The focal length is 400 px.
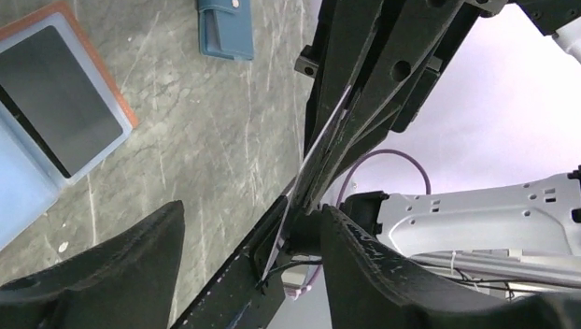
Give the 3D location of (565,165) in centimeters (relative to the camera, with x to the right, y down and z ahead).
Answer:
(43.7, 0.2, 66.2)

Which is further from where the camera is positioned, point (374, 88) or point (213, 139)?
point (213, 139)

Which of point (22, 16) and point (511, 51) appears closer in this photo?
point (22, 16)

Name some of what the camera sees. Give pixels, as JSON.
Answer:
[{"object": "held card", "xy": [280, 233]}]

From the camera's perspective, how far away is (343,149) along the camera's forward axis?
19.5 cm

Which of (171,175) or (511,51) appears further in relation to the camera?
(511,51)

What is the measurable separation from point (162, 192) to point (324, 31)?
0.716ft

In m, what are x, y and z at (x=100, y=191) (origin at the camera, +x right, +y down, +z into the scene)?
(-0.147, 0.021, 0.302)

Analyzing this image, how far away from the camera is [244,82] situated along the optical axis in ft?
1.571

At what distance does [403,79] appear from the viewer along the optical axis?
0.615 feet

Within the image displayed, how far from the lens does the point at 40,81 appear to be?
0.241m

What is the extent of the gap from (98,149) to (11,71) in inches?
2.86

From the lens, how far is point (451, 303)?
0.064m

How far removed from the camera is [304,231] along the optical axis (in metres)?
0.538

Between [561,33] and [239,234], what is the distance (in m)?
0.355

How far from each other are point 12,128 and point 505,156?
2.296 ft

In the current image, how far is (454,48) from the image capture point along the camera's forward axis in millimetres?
210

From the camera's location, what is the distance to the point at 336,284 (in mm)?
113
